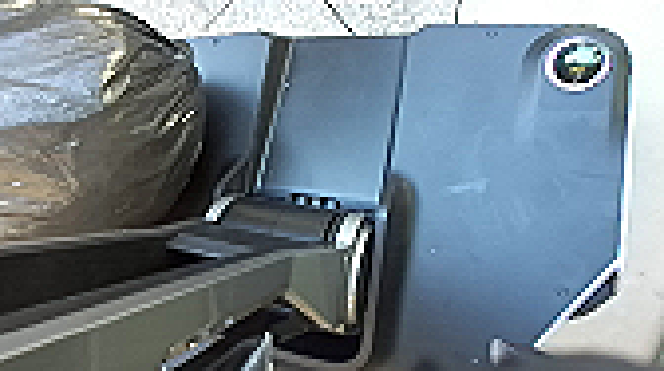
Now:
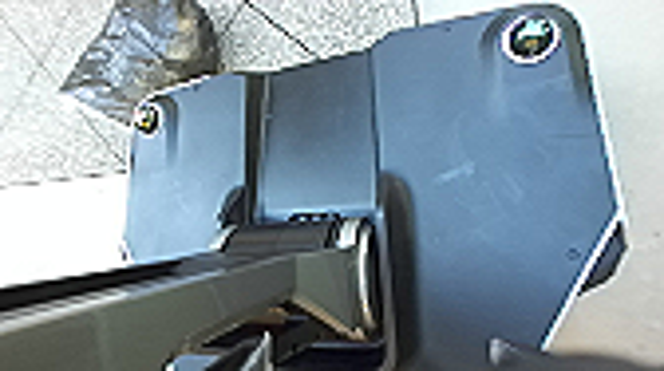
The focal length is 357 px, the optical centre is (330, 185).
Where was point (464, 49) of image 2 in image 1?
[505, 60]
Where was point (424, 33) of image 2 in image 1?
[468, 32]
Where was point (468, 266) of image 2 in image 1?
[457, 282]
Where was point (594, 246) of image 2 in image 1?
[586, 286]
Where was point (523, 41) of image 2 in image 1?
[570, 65]
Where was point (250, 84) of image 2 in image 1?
[274, 48]
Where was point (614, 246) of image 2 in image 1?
[605, 290]
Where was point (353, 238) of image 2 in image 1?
[352, 237]
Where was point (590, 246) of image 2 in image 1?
[582, 286]
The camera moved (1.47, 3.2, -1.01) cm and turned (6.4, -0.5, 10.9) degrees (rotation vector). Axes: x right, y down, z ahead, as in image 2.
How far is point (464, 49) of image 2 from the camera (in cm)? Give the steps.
In image 1: (505, 60)
Lens distortion: small
Without the rotation = (505, 60) rotated by (-6.4, 0.5, -10.9) degrees = (480, 73)
Shift in y = 73 - 49 = 24 px
Pixels from centre = 73 - 185 = -112 px
Depth = (focal length · move down - pixels from centre · move ahead) / shift = (357 · 3.2 - (-112) · (-1.01)) / 24 = (1142.4 - 113.12) / 24 = 1029.28 / 24 = 42.9 cm
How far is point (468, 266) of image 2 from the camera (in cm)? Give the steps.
In image 1: (457, 282)
Lens distortion: small
Without the rotation = (457, 282) rotated by (-6.4, 0.5, -10.9) degrees = (485, 299)
Shift in y = 299 - 266 = 33 px
Pixels from centre = 299 - 185 = 114 px
Depth = (focal length · move down - pixels from centre · move ahead) / shift = (357 · 3.2 - 114 · (-1.01)) / 33 = (1142.4 - (-115.14)) / 33 = 1257.54 / 33 = 38.1 cm
